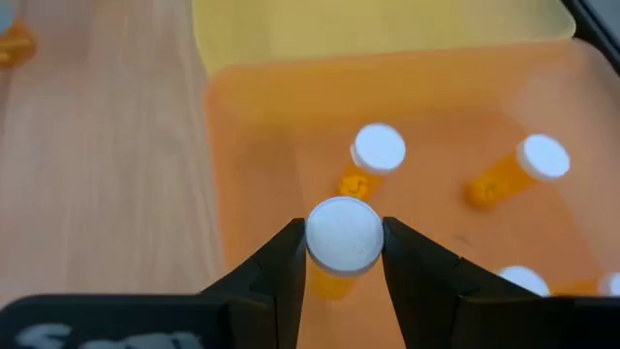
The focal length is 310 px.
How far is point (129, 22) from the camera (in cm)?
25.4
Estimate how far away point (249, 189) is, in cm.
20.8
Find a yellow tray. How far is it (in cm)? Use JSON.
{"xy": [250, 30], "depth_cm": 26.5}
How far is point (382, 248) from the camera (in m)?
0.101
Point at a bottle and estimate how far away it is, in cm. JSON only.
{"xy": [378, 146], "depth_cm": 16.1}
